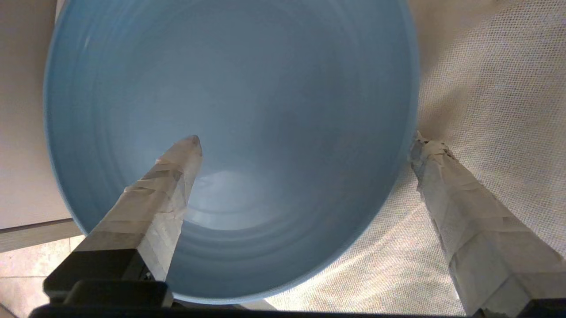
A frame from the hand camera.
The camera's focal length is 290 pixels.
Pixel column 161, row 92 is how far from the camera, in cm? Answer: It's roughly 16.5 cm from the lens.
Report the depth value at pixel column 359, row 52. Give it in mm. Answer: About 124 mm from the camera.
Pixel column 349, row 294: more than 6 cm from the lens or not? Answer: Yes.
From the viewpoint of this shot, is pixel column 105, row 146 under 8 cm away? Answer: No.
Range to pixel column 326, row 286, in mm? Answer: It's about 138 mm away.
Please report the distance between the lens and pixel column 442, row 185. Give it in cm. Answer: The depth is 8.8 cm.
